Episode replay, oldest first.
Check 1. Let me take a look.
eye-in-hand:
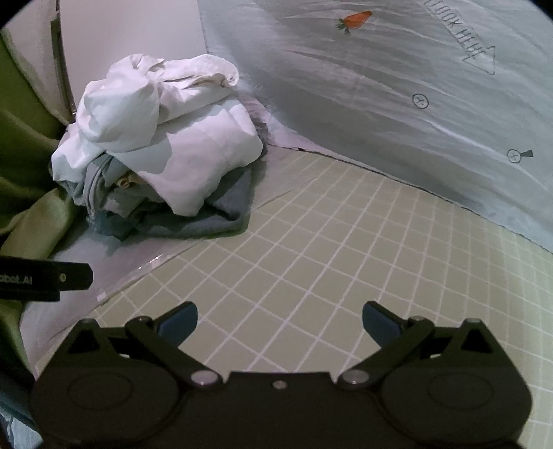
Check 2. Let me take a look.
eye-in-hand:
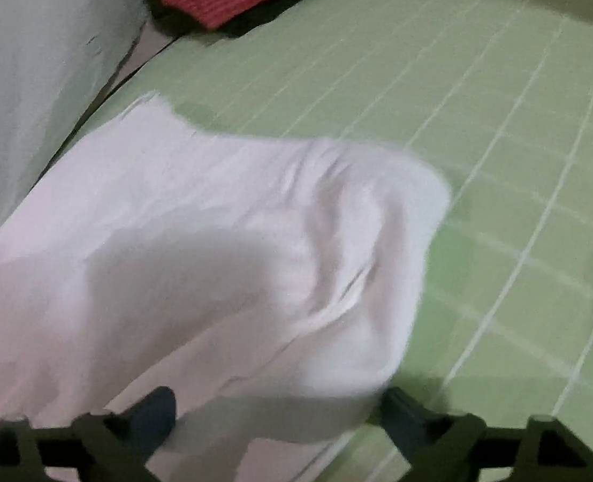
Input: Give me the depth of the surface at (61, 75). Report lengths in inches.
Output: Looks like 19.8 inches.
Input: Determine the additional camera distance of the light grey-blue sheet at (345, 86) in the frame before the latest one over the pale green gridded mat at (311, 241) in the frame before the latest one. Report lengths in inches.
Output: That's about 4.9 inches.
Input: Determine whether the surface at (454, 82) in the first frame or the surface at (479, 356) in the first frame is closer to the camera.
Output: That's the surface at (479, 356) in the first frame.
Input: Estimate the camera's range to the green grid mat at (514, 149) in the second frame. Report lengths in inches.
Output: Somewhere near 8.0 inches.
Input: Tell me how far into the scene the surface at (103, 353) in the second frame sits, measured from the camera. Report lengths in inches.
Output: Approximately 8.4 inches.
